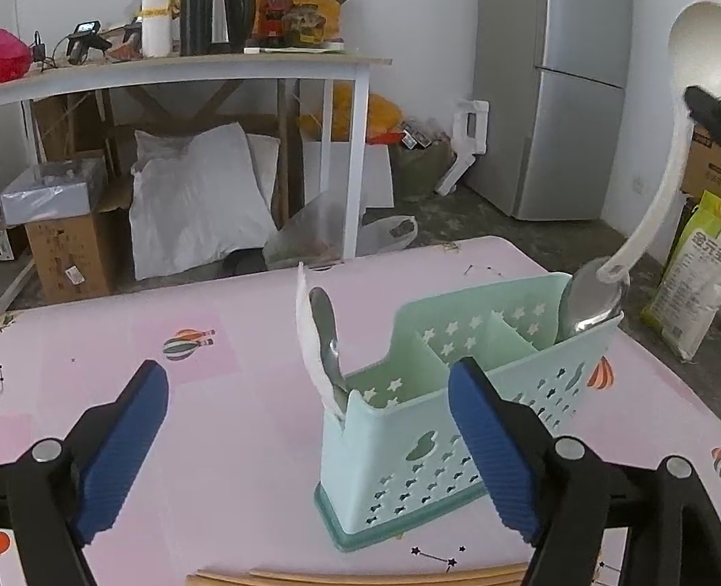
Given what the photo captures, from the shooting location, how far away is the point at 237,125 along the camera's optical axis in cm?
135.1

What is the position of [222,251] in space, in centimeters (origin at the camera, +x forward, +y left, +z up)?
(143.2, 48.5, 14.2)

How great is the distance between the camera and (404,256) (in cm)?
57.7

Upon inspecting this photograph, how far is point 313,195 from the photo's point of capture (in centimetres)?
159.5

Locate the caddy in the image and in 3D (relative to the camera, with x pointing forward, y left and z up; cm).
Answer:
(460, 390), at (11.0, -2.7, -2.6)

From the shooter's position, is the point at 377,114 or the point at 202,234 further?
the point at 377,114

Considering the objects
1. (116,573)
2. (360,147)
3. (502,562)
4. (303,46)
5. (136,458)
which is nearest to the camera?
(136,458)

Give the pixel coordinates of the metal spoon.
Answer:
(587, 300)

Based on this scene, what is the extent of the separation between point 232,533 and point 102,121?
2010mm

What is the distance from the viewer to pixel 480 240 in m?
0.65

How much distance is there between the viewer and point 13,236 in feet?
4.07

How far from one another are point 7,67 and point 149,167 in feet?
1.78

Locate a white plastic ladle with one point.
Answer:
(679, 145)

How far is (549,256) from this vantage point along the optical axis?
1694 mm

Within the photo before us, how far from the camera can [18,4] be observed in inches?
50.14

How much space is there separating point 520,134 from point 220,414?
6.165ft

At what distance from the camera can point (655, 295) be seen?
1271 millimetres

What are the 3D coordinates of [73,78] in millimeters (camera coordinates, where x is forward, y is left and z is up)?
(652, 595, 445)

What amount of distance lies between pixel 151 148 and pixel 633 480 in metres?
1.53

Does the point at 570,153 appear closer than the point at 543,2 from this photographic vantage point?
No
